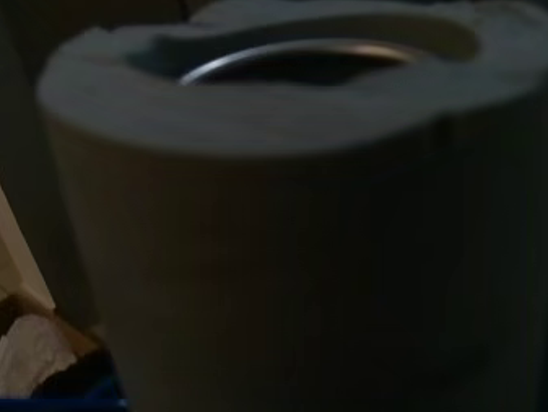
what depth is pixel (498, 411) at
Roughly is fine.
Answer: Its depth is about 0.08 metres.
So how far is pixel (421, 403) from pixel (274, 214)? Roughly is fine.
Answer: Just about 0.03 metres.
How far is pixel (274, 214) from me, looking through this camera? Roughly is fine.
Answer: About 0.06 metres.
Camera distance of pixel (379, 365)? Roughly is fine.
Answer: Somewhere near 0.07 metres.
What's the distance from my viewpoint to pixel (519, 176)? Roughly is fine.
Answer: About 0.07 metres.
